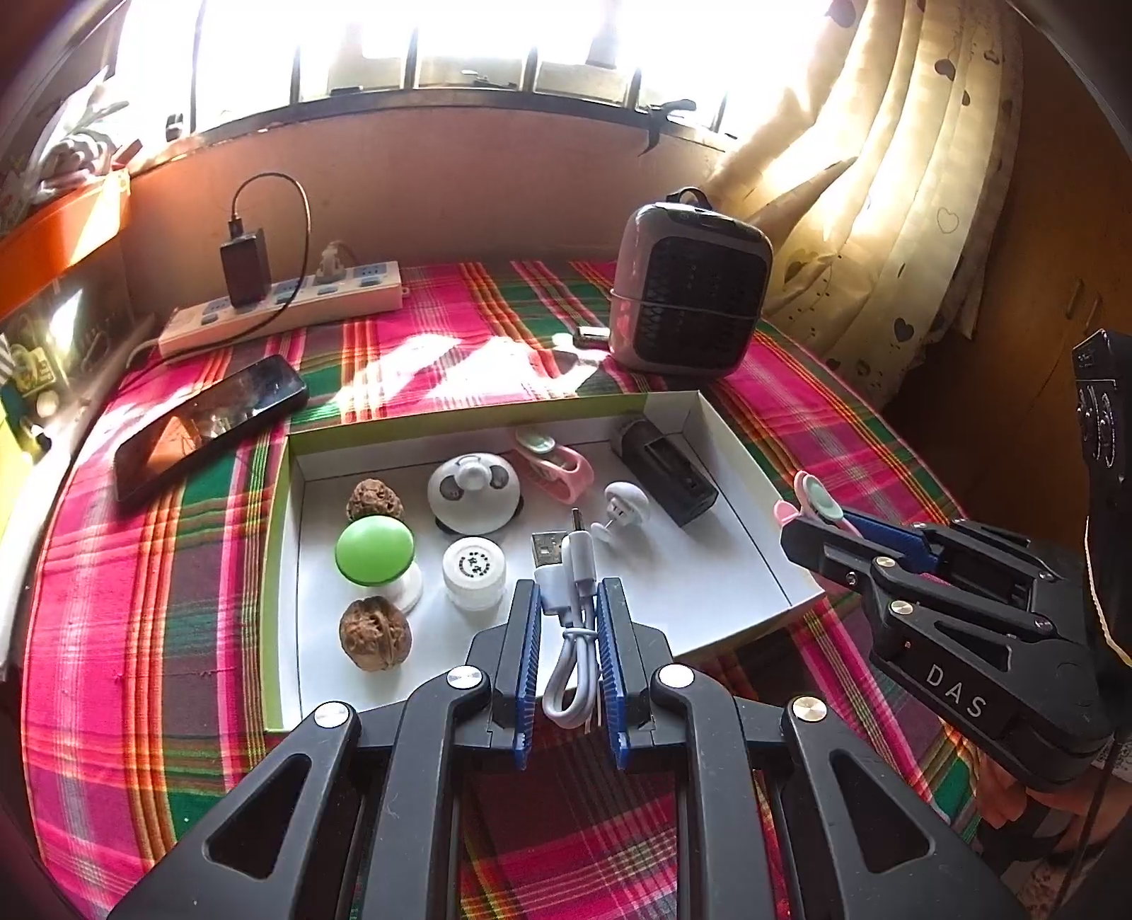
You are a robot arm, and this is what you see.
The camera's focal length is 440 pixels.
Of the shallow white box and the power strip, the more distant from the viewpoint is the power strip.
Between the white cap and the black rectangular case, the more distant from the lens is the black rectangular case.
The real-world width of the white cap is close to 26mm.
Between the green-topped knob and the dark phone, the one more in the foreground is the green-topped knob.
